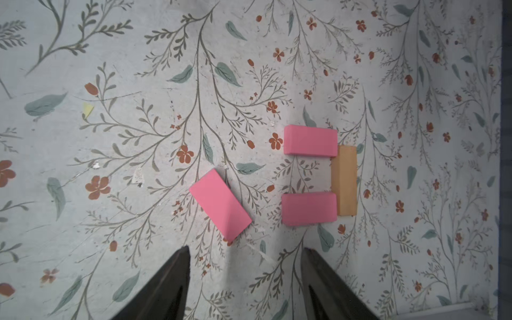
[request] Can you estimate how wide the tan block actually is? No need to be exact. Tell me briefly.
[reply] Measured across, the tan block comes to 0.03 m.
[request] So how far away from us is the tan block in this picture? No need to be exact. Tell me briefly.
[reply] Seen from the camera, the tan block lies at a depth of 0.21 m.
